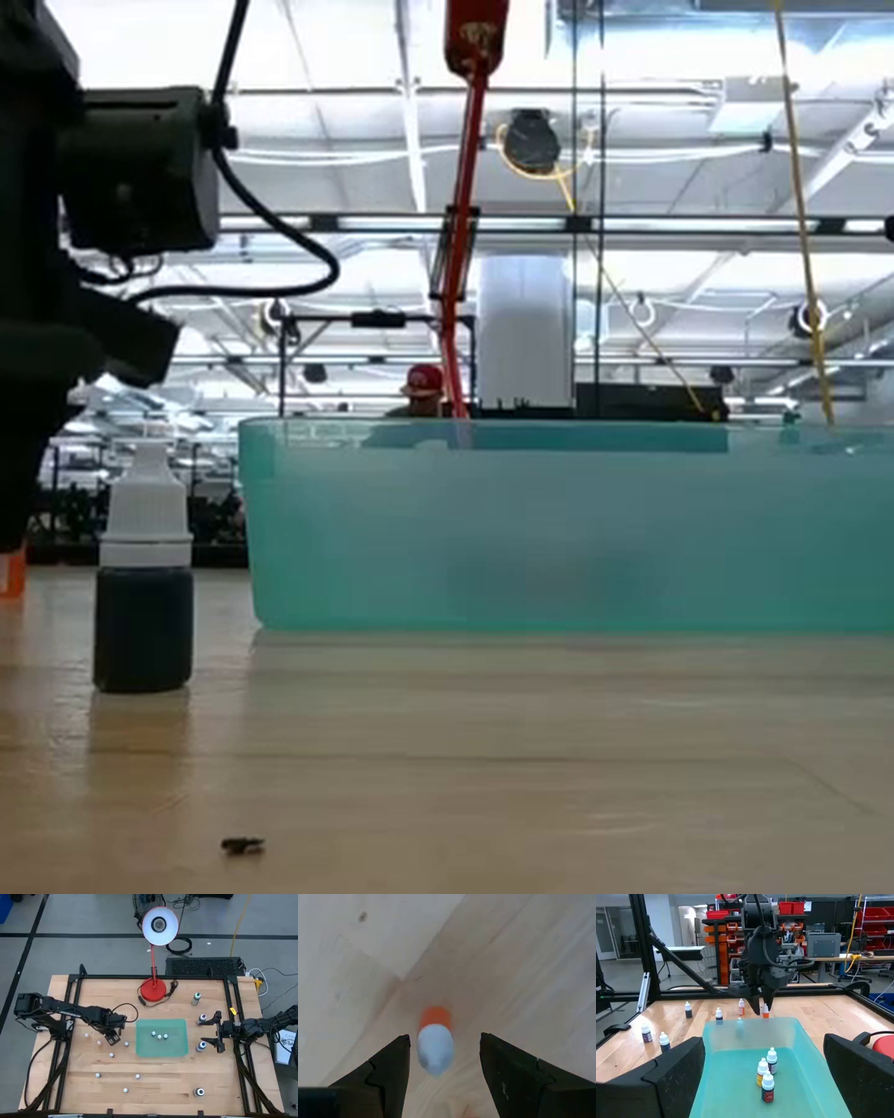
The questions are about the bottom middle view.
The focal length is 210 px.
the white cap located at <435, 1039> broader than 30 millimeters no
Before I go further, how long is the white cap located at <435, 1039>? I'd guess 2.6 centimeters.
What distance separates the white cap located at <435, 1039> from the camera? I'd estimate 10.5 centimeters.
